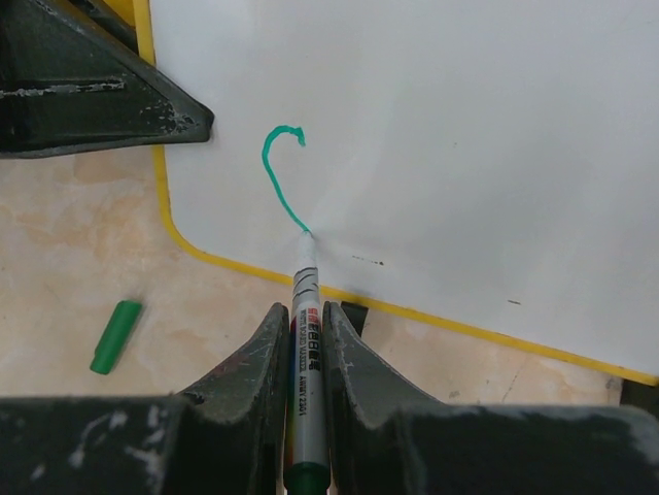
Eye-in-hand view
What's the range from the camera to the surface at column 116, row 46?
16.0 cm
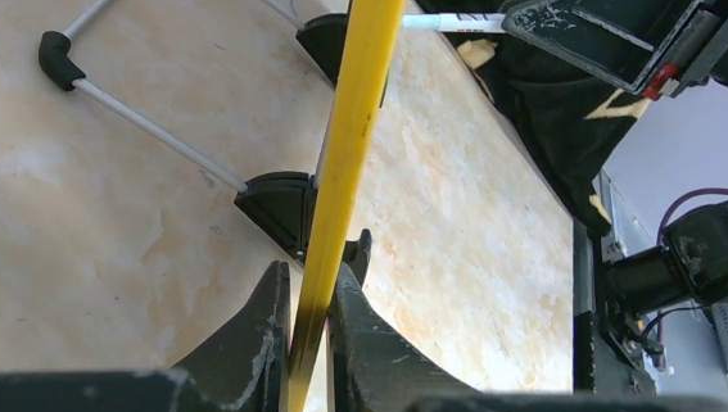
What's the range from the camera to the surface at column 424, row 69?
52.4 cm
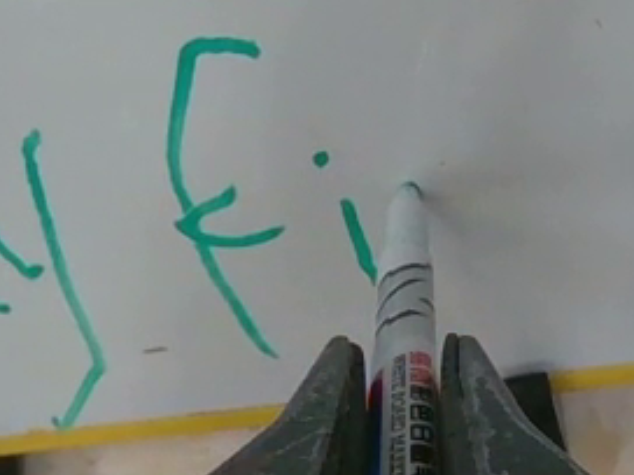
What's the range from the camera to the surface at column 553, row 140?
19.6 cm
